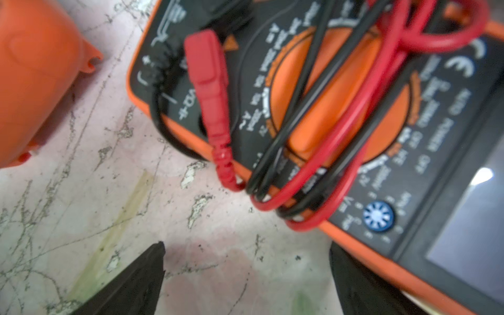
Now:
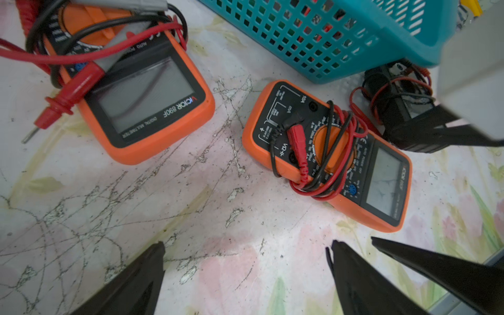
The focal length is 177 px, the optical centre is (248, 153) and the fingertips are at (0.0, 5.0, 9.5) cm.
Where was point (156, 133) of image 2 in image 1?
out of view
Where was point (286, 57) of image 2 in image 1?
out of view
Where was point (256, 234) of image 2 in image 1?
[243, 229]
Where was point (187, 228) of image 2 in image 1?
[131, 241]
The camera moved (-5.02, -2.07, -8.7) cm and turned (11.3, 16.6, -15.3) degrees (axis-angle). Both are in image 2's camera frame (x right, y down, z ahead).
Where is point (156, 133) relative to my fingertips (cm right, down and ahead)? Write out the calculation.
Match in image 1: out of view, so can't triangulate
Depth ≈ 11.8 cm
Right of the camera = (x − centre x) × depth ÷ focal length = (156 − 248) × 11.8 ÷ 177 = -6.1 cm
Down from the camera = (y − centre y) × depth ÷ focal length = (133 − 153) × 11.8 ÷ 177 = -1.3 cm
From the fingertips = (right, down, depth) − fingertips = (-6.1, -1.3, 11.8) − (0.0, 5.0, 9.5) = (-6.1, -6.3, 2.3) cm
Is that point where the fingertips would close? no
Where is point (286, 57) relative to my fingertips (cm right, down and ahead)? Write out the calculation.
Match in image 1: out of view, so can't triangulate
Depth ≈ 19.9 cm
Right of the camera ≈ 4.3 cm
Down from the camera ≈ -10.1 cm
From the fingertips = (right, down, depth) − fingertips = (4.3, -10.1, 19.9) − (0.0, 5.0, 9.5) = (4.3, -15.1, 10.4) cm
Is that point where the fingertips would close? no
